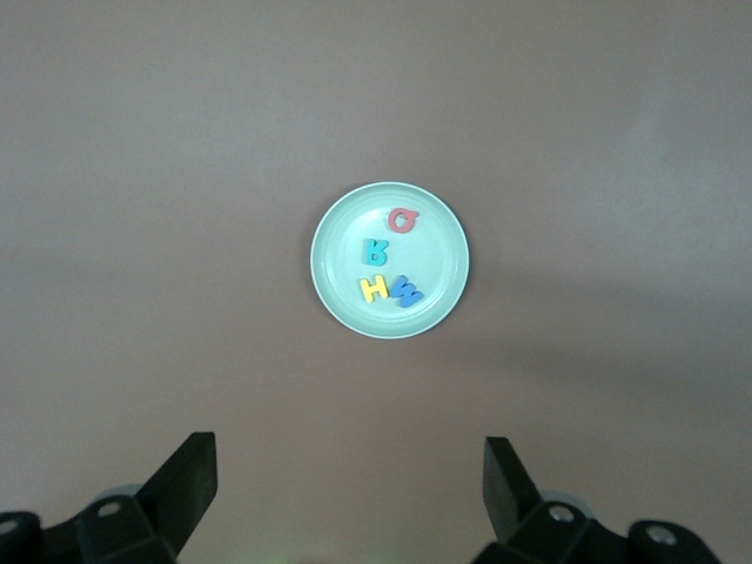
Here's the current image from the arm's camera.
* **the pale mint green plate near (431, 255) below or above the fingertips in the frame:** above
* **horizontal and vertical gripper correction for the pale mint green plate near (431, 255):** right 7.7 cm and up 6.5 cm
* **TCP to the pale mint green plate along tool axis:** 43.3 cm
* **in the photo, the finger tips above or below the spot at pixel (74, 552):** above
